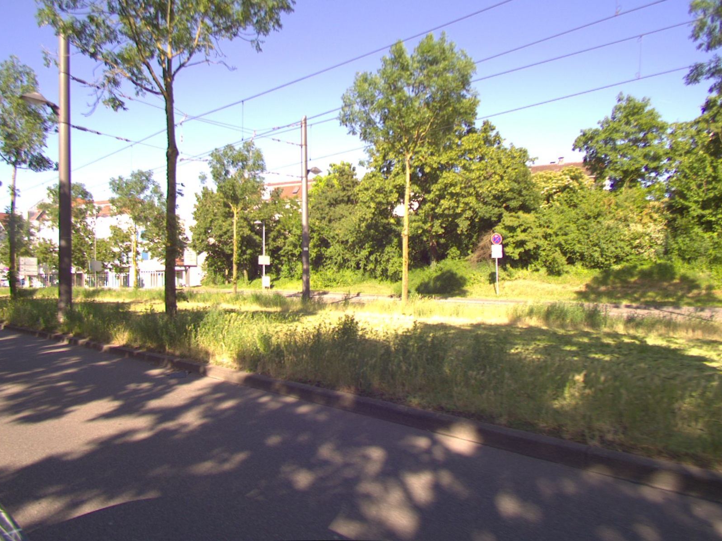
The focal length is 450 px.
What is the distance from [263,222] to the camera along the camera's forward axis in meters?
40.5

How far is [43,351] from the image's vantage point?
28.5 feet

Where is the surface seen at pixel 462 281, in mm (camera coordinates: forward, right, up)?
(28245, 6244, -629)

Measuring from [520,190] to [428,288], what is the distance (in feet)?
25.8

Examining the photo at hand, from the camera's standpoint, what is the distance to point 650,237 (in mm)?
23309

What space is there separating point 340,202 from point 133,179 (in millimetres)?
20827

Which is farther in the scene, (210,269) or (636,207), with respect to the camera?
(210,269)

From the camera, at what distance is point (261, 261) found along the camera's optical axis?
40355mm

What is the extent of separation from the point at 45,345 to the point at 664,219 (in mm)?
26432

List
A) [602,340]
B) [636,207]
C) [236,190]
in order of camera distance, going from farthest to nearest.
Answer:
[636,207], [236,190], [602,340]

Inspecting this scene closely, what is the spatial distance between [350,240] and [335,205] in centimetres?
948

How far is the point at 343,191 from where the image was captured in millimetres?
46263

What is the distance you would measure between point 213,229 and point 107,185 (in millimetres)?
14190

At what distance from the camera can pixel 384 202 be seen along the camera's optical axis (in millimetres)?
30307

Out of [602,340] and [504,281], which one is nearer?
[602,340]

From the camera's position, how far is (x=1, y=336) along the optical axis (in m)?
11.1

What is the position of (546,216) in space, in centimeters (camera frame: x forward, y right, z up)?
(2599, 1035, 294)

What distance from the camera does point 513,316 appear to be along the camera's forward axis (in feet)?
42.7

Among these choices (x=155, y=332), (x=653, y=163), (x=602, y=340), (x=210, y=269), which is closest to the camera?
(x=155, y=332)

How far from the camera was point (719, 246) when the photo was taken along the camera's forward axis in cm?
2231

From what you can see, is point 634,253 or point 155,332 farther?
point 634,253

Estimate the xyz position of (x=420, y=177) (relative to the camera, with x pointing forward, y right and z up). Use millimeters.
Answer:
(30572, 3948, 6084)

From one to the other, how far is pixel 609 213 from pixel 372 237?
16.7 m
